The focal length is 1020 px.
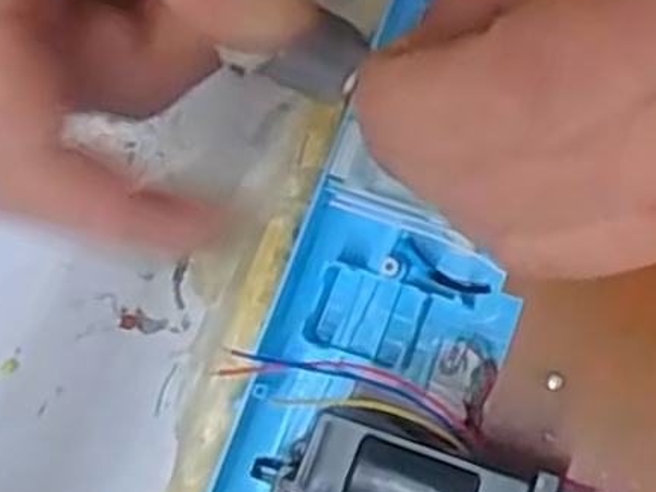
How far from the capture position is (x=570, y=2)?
0.477 feet

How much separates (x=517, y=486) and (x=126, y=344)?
13.6cm

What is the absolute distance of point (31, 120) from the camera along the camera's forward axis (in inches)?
7.39

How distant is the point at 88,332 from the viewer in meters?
0.325

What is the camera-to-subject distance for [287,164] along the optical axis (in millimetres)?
278

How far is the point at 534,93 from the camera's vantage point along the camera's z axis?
5.71 inches

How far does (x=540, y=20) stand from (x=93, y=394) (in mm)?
215

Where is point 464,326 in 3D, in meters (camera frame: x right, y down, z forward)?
(0.037, 0.021, 0.271)

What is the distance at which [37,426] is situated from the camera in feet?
1.070

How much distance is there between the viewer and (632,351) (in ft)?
0.830

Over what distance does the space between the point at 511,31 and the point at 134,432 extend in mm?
208

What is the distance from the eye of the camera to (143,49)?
0.217 meters

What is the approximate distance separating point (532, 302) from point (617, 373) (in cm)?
2.8

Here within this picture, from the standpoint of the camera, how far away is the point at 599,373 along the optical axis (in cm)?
25.4

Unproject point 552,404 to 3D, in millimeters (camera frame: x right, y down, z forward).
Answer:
(57, 40, 257)

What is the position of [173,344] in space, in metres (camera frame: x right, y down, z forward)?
(-0.042, 0.027, 0.321)
